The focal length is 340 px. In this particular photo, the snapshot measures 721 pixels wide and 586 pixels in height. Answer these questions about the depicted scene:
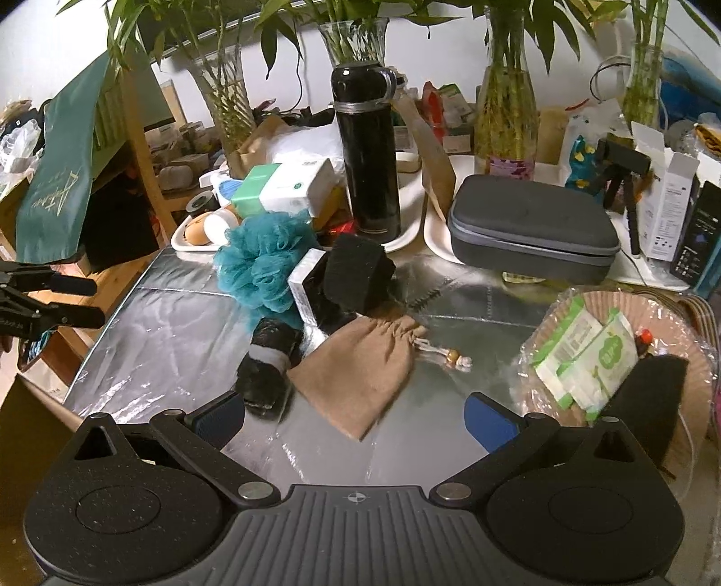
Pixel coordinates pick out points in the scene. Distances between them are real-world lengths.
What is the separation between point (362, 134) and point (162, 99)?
2.436 feet

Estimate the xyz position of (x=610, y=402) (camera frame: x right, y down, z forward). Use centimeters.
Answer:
(23.5, 8.2, 24.0)

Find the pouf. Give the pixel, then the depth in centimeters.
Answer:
(262,266), 36.0 centimeters

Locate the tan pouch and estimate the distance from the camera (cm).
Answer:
(361, 365), 33.1 cm

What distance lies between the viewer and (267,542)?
0.042m

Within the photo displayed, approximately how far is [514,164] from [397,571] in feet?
1.763

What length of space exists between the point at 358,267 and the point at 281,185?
0.218m

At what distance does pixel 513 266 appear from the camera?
350 mm

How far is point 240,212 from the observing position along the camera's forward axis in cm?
47.8

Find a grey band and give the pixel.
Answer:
(271, 361)

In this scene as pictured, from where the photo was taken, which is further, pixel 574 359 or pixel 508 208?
pixel 508 208

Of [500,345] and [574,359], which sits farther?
[500,345]

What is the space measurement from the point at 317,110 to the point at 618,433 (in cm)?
117.8

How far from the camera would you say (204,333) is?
1.347ft

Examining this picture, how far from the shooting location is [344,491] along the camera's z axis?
0.187 feet

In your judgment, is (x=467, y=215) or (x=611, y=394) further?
(x=467, y=215)

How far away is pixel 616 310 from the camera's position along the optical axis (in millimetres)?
289

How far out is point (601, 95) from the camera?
602mm

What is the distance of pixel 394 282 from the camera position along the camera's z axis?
415mm

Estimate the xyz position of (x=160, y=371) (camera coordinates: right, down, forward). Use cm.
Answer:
(-25.3, 7.4, 37.9)
